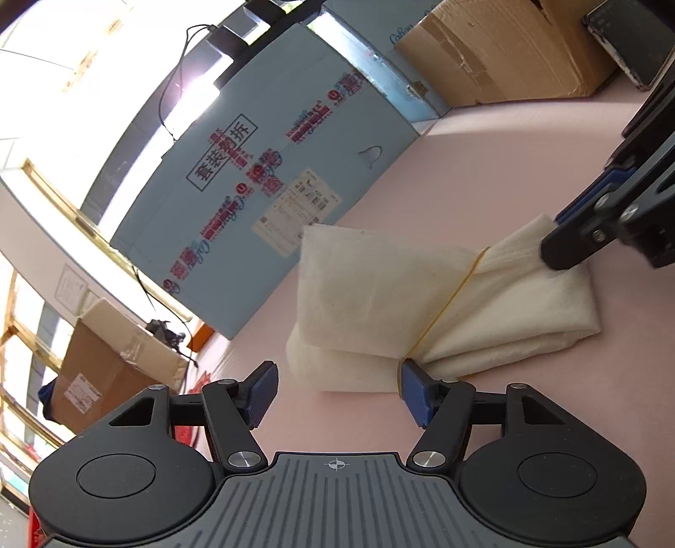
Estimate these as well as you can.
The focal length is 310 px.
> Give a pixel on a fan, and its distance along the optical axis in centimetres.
fan not visible
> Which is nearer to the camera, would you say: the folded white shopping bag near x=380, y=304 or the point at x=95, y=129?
folded white shopping bag near x=380, y=304
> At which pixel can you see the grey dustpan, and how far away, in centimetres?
not in view
